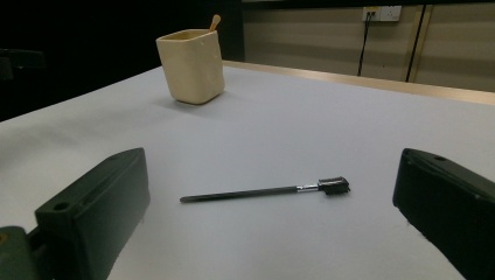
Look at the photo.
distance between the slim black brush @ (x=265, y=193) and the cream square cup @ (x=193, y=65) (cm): 25.0
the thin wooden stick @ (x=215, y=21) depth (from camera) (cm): 41.8
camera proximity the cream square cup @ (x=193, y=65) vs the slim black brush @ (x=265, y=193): slim black brush
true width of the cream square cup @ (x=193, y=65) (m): 0.097
